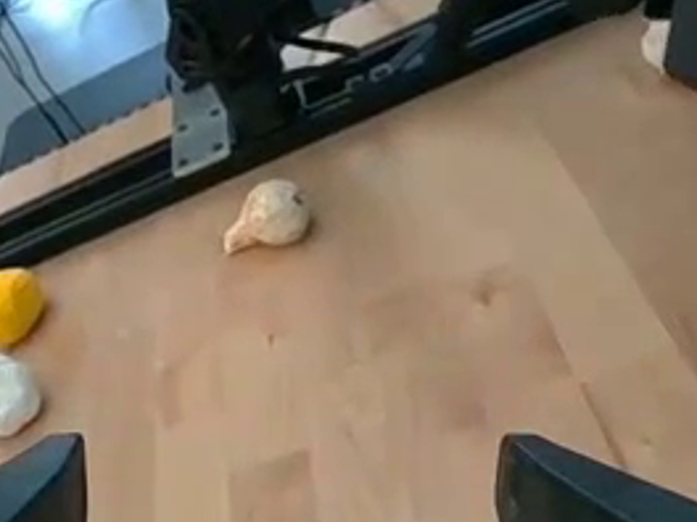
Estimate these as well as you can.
Prompt: Work out which of the spot at pixel (x=246, y=249) and the spot at pixel (x=465, y=296) is closer to the camera.
Response: The spot at pixel (x=465, y=296).

Prompt: camera to the spot at pixel (x=46, y=222) distance pls
In inches, please.
Response: 28.8 in.

Prompt: Report the depth value at the spot at pixel (x=590, y=449). In inches, please.
Response: 15.9 in.

